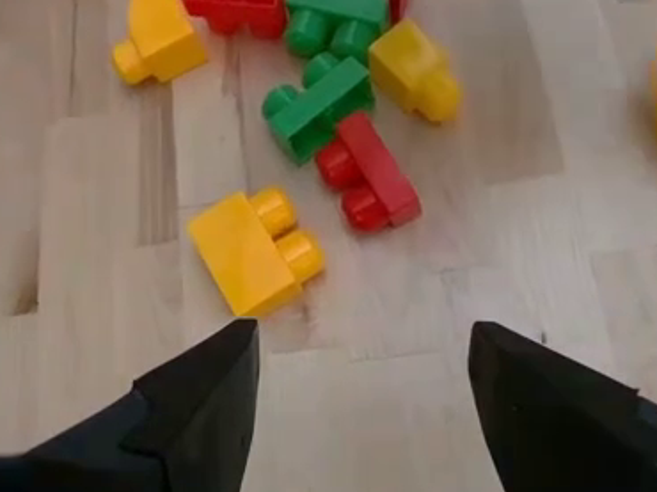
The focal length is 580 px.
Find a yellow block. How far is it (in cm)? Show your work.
Pixel: (162, 50)
Edge pixels: (118, 44), (185, 11)
Apparent size = sqrt((185 - 118)^2 + (44 - 11)^2) = 75 px
Physical size: about 4.9 cm
Depth = focal length * physical size / apparent size = 580 * 4.9 / 75 = 37.9 cm
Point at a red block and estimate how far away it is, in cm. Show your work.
Pixel: (356, 160)
Edge pixels: (336, 135), (393, 224)
Apparent size = sqrt((393 - 336)^2 + (224 - 135)^2) = 106 px
Physical size: about 6.2 cm
Depth = focal length * physical size / apparent size = 580 * 6.2 / 106 = 33.9 cm
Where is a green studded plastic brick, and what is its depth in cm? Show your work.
Pixel: (340, 15)
Edge pixels: (291, 15), (386, 28)
Apparent size = sqrt((386 - 291)^2 + (28 - 15)^2) = 96 px
Physical size: about 6.0 cm
Depth = focal length * physical size / apparent size = 580 * 6.0 / 96 = 36.2 cm
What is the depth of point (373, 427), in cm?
30.7
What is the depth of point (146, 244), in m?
0.356
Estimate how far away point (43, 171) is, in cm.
38.1
